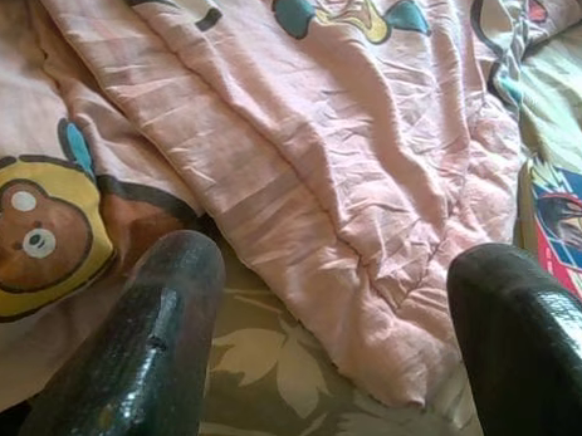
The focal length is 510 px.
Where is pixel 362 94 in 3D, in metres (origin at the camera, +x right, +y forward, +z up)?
(0.052, 0.375, 0.090)

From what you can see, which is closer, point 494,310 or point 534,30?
point 494,310

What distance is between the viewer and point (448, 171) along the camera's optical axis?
1.172 ft

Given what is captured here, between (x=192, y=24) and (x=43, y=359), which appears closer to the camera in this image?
(x=43, y=359)

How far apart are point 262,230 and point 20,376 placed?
0.490 feet

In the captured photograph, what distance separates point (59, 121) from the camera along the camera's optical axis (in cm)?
25.4

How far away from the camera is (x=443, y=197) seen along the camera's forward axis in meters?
0.334

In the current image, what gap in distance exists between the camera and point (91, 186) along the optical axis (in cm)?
24.6

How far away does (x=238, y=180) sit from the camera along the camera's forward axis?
285 mm

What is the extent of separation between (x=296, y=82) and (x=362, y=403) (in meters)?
0.219

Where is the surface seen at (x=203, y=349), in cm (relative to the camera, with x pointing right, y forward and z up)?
(-1.5, 8.4, -2.2)

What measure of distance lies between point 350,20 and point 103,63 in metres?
0.225

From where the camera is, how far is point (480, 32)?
0.459 meters

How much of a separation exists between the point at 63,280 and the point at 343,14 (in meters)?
0.324

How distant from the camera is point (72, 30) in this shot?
273 mm

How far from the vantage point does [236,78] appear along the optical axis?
31.4 cm

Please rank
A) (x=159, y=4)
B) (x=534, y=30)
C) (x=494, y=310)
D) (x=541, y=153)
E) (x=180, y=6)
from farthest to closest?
(x=534, y=30), (x=541, y=153), (x=180, y=6), (x=159, y=4), (x=494, y=310)

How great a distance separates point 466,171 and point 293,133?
5.65 inches

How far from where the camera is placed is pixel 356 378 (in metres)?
0.280

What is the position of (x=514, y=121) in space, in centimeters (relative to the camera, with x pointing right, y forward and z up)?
(18.8, 42.5, 8.2)

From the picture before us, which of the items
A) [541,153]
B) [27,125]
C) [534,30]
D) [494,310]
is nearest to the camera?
[494,310]
